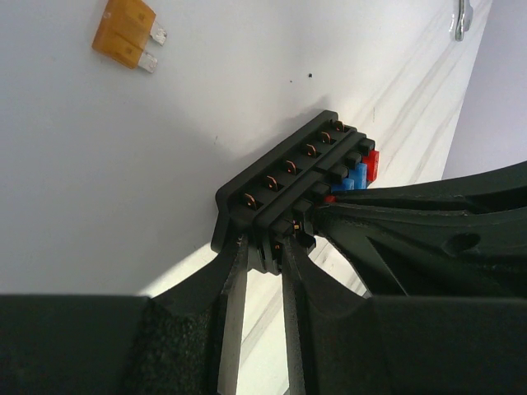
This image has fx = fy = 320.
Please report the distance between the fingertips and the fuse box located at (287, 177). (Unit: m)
around 0.034 meters
